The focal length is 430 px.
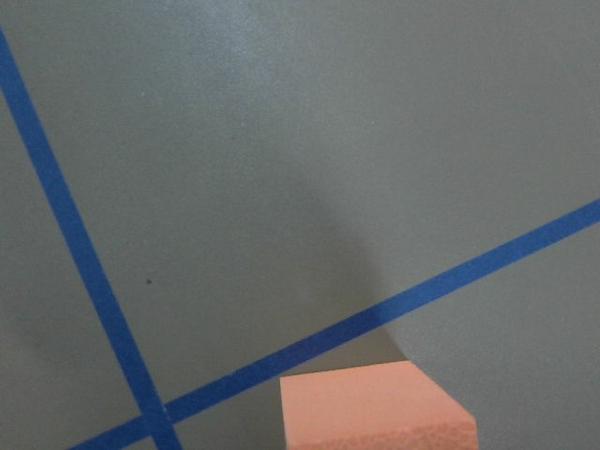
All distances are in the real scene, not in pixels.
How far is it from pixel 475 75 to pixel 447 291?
10.5 centimetres

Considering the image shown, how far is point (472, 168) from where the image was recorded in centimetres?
20.7

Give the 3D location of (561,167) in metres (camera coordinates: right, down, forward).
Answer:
(0.127, -0.027, 0.211)

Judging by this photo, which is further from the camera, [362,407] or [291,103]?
[291,103]

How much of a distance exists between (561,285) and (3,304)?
0.847ft

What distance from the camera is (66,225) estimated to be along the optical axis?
7.59 inches

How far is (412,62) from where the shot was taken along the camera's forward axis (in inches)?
8.12

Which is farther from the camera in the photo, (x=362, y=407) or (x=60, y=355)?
(x=60, y=355)

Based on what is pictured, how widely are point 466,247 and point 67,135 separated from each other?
19.1 cm

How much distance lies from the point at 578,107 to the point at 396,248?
0.115m

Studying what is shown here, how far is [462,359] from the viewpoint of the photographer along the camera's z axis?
0.672 ft

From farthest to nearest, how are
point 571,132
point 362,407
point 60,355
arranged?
point 571,132 > point 60,355 > point 362,407

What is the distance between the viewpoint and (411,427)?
129mm

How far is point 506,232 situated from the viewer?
20.8 centimetres

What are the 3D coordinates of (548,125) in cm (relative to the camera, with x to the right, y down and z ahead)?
(12.1, -4.8, 21.1)

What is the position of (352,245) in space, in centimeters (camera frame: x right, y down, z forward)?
(2.5, 1.0, 20.2)

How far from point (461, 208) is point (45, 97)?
0.649ft

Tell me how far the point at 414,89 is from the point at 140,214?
0.461 feet

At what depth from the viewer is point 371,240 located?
0.203m

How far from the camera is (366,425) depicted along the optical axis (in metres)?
0.133

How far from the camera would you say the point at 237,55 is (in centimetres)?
20.0

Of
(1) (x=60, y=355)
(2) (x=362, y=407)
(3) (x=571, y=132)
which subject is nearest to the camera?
(2) (x=362, y=407)

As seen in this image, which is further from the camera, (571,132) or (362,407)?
(571,132)
